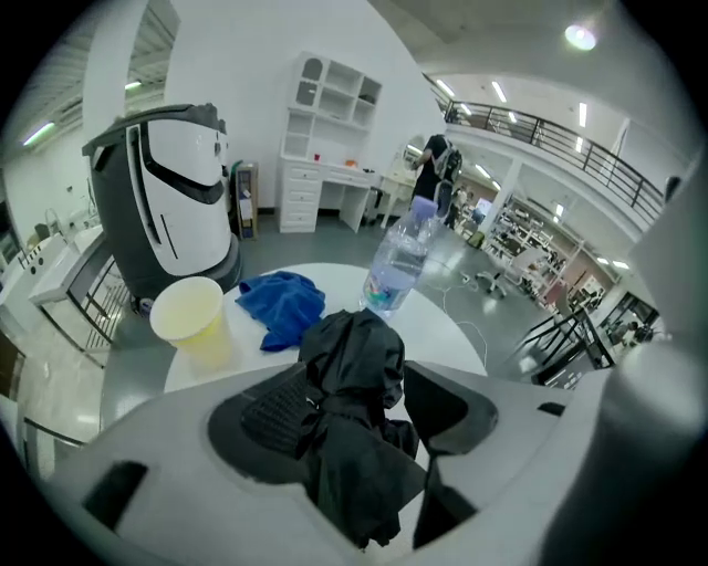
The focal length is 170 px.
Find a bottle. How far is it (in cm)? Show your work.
Pixel: (396, 268)
Edge pixels: (380, 247), (422, 266)
Apparent span = √((422 - 380)² + (266 - 247)²) = 46 px
Physical span ≈ 6.1 cm
Distance = focal length · physical span / apparent span = 170 · 6.1 / 46 = 22.5 cm
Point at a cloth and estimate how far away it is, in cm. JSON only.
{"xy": [285, 301], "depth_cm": 21.6}
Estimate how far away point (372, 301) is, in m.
0.258
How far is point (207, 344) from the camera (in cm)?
13.0
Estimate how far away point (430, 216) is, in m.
0.180
